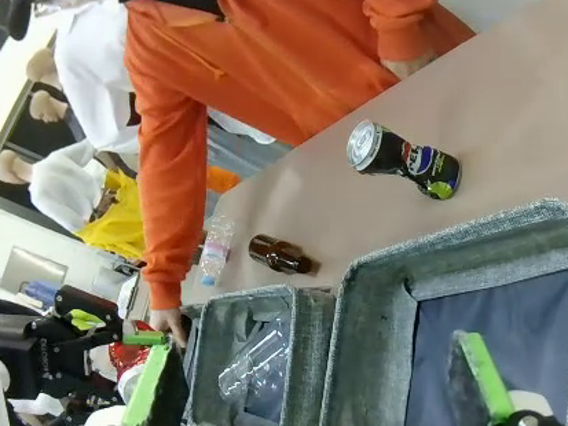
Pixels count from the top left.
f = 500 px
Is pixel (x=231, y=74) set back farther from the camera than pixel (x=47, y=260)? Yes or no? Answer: no
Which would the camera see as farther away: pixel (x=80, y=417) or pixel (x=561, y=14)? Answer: pixel (x=561, y=14)
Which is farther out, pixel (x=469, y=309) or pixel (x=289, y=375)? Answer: pixel (x=289, y=375)
